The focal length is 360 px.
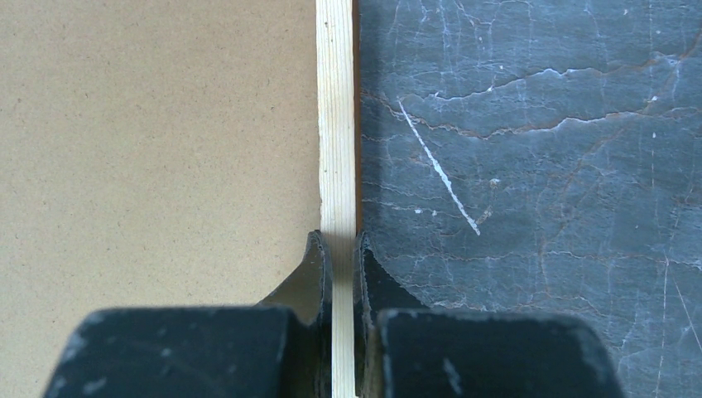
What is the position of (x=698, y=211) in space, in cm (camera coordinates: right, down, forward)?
(14.0, 0.5, 14.2)

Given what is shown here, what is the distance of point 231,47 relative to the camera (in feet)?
0.542

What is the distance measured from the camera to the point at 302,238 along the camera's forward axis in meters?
0.163

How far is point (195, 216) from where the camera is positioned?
0.553 ft

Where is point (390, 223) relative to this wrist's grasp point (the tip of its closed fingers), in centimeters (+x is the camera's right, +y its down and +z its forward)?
(2.0, -0.6, 1.1)

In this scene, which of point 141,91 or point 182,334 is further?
point 141,91

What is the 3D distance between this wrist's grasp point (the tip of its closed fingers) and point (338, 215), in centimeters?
1.2

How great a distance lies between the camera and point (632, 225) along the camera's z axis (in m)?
0.146

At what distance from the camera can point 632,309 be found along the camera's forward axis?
0.483 ft

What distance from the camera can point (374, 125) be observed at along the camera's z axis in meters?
0.159

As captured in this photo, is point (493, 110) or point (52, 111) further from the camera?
point (52, 111)

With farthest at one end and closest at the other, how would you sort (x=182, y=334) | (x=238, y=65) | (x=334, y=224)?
(x=238, y=65) > (x=334, y=224) > (x=182, y=334)

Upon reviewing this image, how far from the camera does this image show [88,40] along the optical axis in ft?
0.575

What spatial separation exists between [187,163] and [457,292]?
13.7 centimetres

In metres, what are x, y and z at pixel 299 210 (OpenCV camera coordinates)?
(-0.023, 0.004, 0.162)

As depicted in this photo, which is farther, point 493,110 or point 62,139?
point 62,139

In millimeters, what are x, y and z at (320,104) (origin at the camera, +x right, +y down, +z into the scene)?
(-12, -39, 146)

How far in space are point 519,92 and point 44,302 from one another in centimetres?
25.1

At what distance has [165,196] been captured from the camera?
171 mm

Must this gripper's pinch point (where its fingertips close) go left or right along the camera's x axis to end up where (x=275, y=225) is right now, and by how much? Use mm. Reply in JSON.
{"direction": "left", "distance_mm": 32}

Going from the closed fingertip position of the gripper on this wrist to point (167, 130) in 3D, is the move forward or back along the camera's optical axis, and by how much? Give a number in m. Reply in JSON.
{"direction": "forward", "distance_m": 0.021}

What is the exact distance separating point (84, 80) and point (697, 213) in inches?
11.04

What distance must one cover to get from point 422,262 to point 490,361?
13.1 cm

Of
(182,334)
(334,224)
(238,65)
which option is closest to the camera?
(182,334)

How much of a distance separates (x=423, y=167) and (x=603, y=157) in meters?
0.074

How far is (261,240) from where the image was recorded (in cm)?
16.4

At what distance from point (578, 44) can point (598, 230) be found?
0.078m
